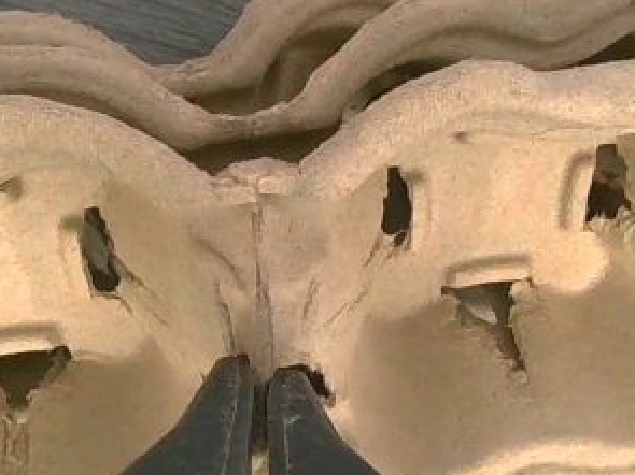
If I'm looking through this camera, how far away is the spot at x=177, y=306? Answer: 15.4 centimetres.
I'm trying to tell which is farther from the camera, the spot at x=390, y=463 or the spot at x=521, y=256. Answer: The spot at x=521, y=256.
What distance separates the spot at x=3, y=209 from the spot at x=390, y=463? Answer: 8.9 centimetres.
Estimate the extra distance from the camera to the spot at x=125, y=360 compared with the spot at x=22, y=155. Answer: 5.3 centimetres.
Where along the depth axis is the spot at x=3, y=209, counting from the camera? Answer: 15.7 centimetres.
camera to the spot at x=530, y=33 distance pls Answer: 15.2 centimetres.
